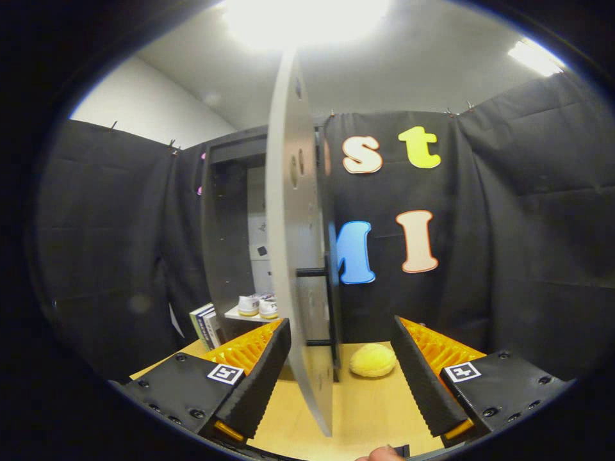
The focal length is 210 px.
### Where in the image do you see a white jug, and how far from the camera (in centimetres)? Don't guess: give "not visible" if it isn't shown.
not visible

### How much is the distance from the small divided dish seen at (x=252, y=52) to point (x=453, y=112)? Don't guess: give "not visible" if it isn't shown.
not visible

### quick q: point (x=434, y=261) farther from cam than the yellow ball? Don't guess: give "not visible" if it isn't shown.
Yes

